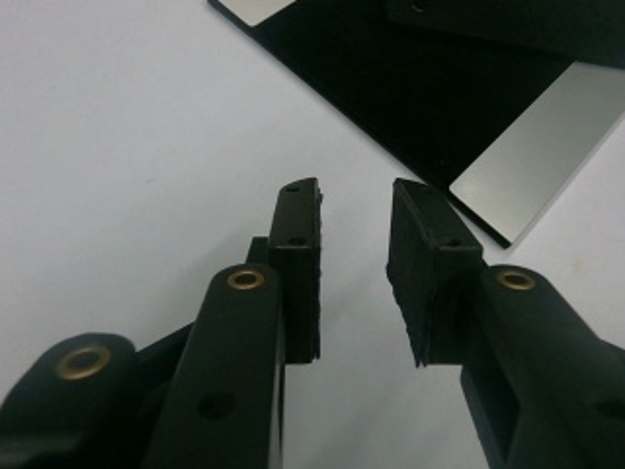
Operator: At which pixel can you see a plate, and how far away, in millimeters?
Robot: 459,96, 172 mm
Operator: Depth reading at point 340,116?
Robot: 166 mm
